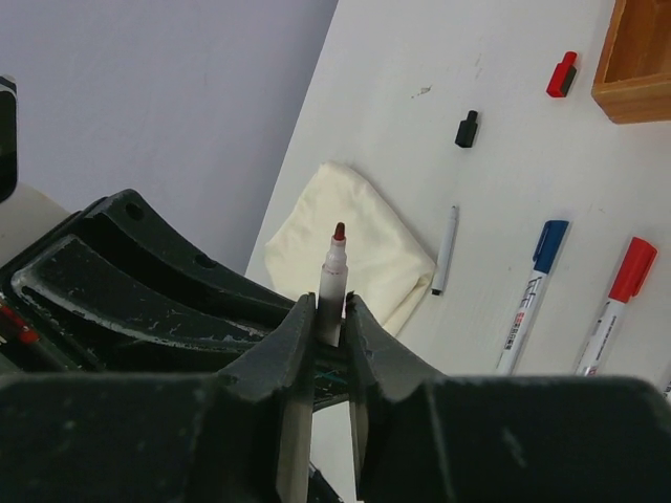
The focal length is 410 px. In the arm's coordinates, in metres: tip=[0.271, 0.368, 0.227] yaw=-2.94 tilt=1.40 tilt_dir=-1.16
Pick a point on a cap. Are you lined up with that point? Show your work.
Cap: at (642, 254)
Going straight down, the gripper lands at: (572, 358)
Error right in the image ~ 0.057 m
Error up in the image ~ 0.055 m
Image right, in the arm's axes = (cos(yaw), sin(yaw)) = (cos(-2.94), sin(-2.94)) = (-0.980, -0.200)
Image up, in the arm's axes = (-sin(yaw), cos(yaw)) = (0.200, -0.980)
Move = error right * image right + error up * image up = 0.057 * (-0.980, -0.200) + 0.055 * (0.200, -0.980) = (-0.045, -0.065) m
Target = tip + move = (0.271, 0.368) + (-0.045, -0.065) = (0.226, 0.303) m
Length of the move = sqrt((-0.045)**2 + (-0.065)**2) = 0.079 m
Lined up (within 0.02 m)? 0.079 >= 0.02, so no
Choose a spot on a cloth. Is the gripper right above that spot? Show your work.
Cloth: at (390, 266)
Going straight down, the gripper lands at: (572, 358)
Error right in the image ~ -0.142 m
Error up in the image ~ 0.106 m
Image right, in the arm's axes = (cos(yaw), sin(yaw)) = (cos(-2.94), sin(-2.94)) = (-0.980, -0.200)
Image up, in the arm's axes = (-sin(yaw), cos(yaw)) = (0.200, -0.980)
Move = error right * image right + error up * image up = -0.142 * (-0.980, -0.200) + 0.106 * (0.200, -0.980) = (0.160, -0.075) m
Target = tip + move = (0.271, 0.368) + (0.160, -0.075) = (0.431, 0.293) m
Length of the move = sqrt(0.160**2 + (-0.075)**2) = 0.177 m
Lined up (within 0.02 m)? 0.177 >= 0.02, so no
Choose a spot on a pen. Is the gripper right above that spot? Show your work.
Pen: at (553, 233)
Going straight down, the gripper lands at: (572, 358)
Error right in the image ~ 0.010 m (measured in the arm's xy plane; from this camera angle, the point appears left of the landing spot)
Error up in the image ~ 0.087 m
Image right, in the arm's axes = (cos(yaw), sin(yaw)) = (cos(-2.94), sin(-2.94)) = (-0.980, -0.200)
Image up, in the arm's axes = (-sin(yaw), cos(yaw)) = (0.200, -0.980)
Move = error right * image right + error up * image up = 0.010 * (-0.980, -0.200) + 0.087 * (0.200, -0.980) = (0.008, -0.087) m
Target = tip + move = (0.271, 0.368) + (0.008, -0.087) = (0.279, 0.281) m
Length of the move = sqrt(0.008**2 + (-0.087)**2) = 0.087 m
Lined up (within 0.02 m)? 0.087 >= 0.02, so no
